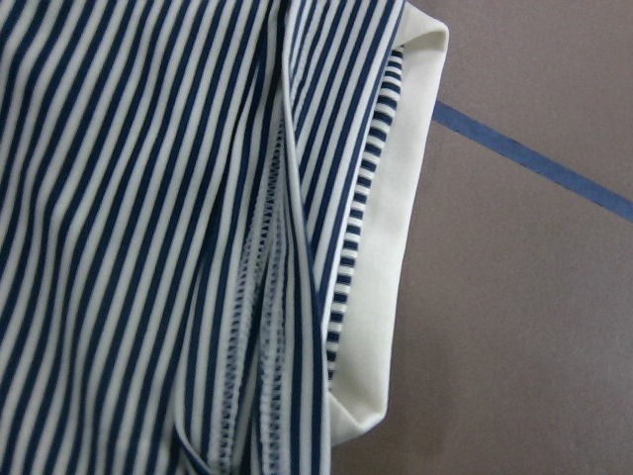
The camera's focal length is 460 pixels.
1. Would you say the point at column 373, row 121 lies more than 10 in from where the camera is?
no
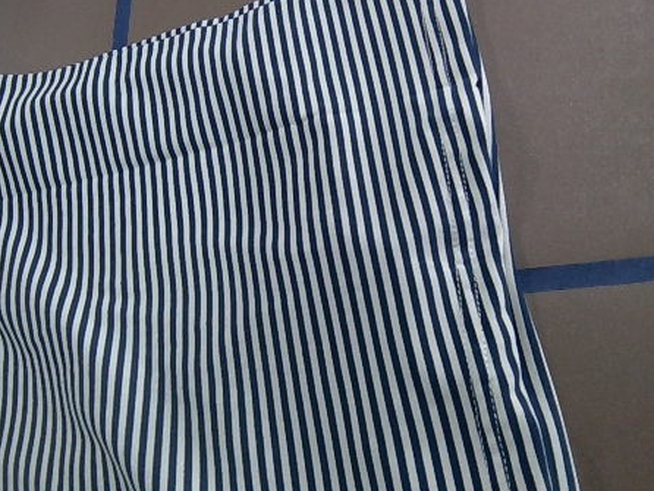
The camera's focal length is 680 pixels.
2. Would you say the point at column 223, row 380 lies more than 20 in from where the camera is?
no
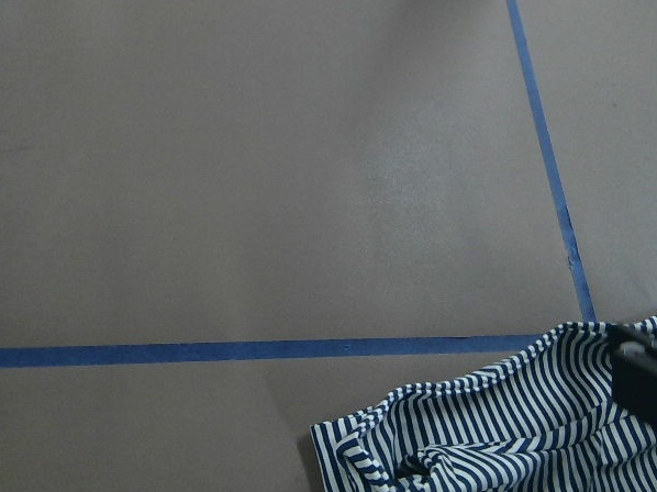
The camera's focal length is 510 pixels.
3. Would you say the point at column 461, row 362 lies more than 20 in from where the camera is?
no
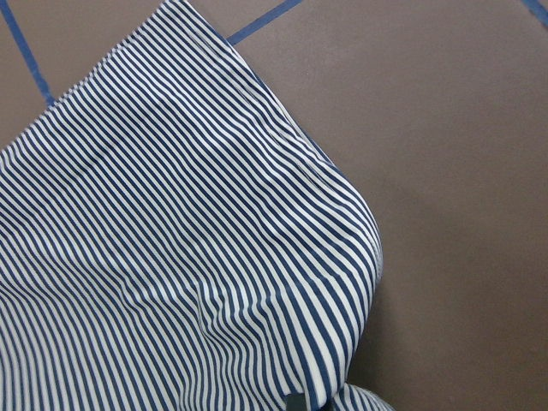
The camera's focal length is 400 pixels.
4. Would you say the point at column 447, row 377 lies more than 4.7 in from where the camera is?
yes
